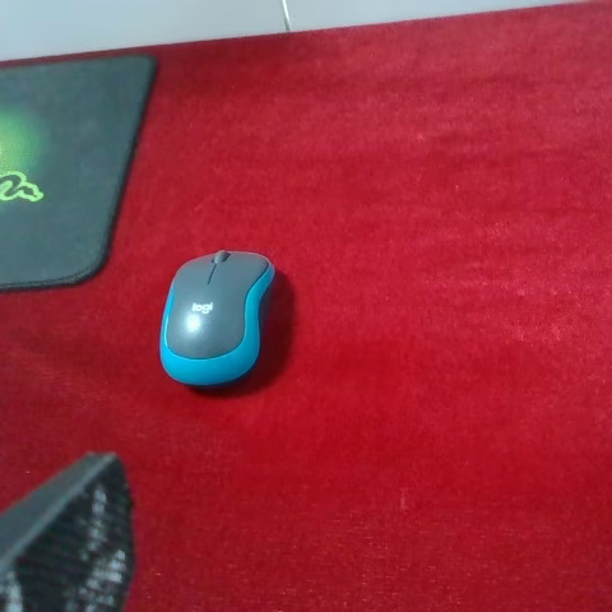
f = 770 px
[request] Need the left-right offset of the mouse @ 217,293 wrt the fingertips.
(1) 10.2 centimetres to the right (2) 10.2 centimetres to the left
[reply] 2
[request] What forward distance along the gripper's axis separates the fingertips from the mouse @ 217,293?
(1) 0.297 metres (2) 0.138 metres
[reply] 1
